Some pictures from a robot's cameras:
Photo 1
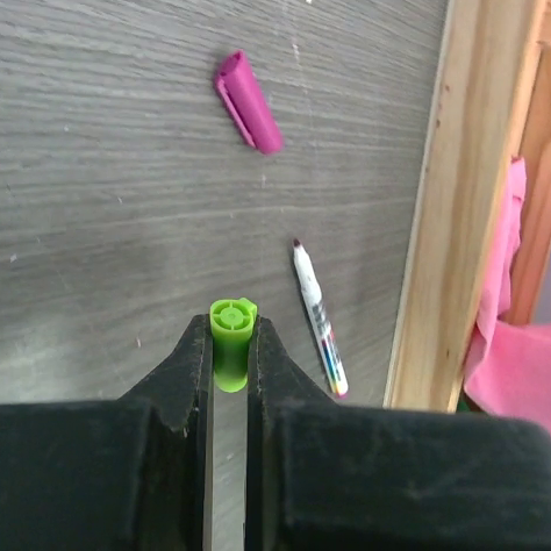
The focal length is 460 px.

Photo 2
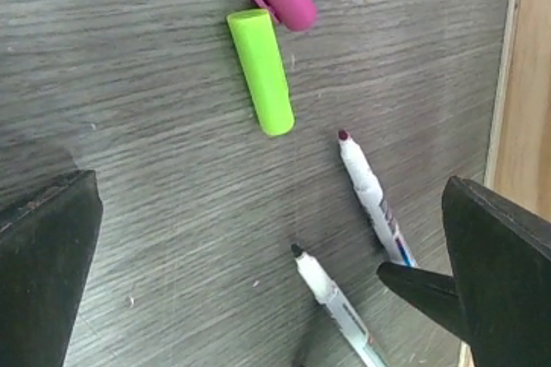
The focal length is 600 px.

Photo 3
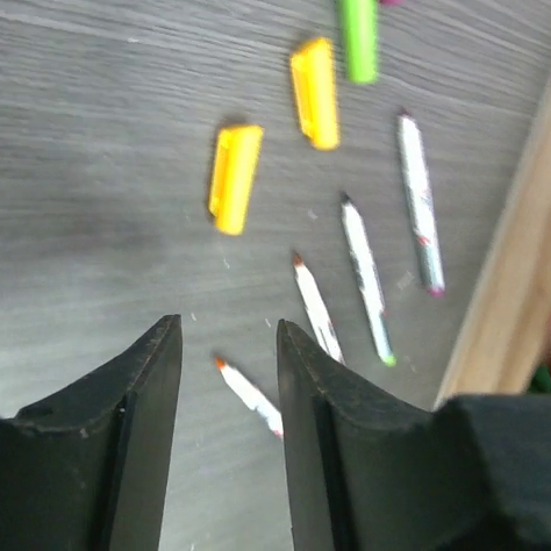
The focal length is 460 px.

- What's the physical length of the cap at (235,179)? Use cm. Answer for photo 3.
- Maybe 4.1 cm.
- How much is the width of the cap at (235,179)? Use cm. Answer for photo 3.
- 1.6 cm
